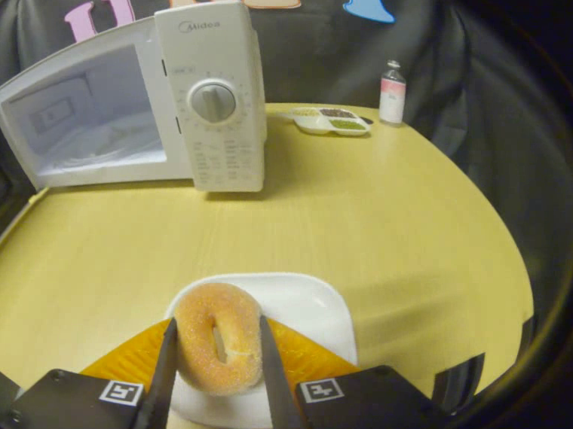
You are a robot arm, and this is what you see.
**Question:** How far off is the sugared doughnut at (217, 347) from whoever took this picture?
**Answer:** 11.4 cm.

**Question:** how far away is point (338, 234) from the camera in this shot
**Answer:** 24.7 cm.

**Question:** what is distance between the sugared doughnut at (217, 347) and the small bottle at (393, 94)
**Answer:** 60.2 cm.

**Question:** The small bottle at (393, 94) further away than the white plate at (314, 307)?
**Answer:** Yes.

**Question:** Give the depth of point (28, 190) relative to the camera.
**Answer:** 22.8 cm.

